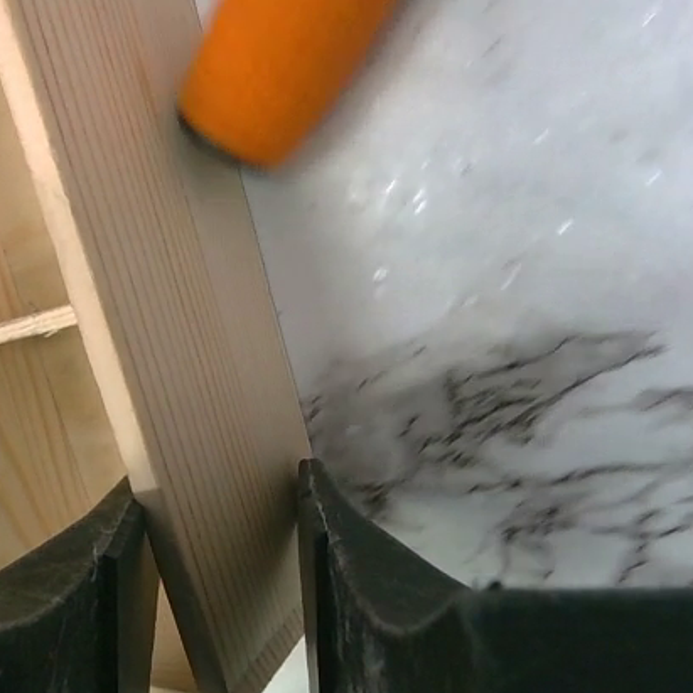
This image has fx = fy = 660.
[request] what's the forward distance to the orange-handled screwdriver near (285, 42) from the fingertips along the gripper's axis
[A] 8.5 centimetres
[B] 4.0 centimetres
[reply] B
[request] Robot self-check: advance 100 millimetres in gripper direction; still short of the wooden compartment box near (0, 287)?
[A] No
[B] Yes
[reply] A
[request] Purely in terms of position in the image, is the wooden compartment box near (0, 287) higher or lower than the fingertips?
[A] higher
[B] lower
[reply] A
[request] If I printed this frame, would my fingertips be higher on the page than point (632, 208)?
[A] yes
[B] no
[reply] B
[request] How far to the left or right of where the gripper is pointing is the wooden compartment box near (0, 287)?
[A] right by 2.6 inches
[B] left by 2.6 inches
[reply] B
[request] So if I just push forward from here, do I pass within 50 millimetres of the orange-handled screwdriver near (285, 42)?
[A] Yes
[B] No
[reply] B
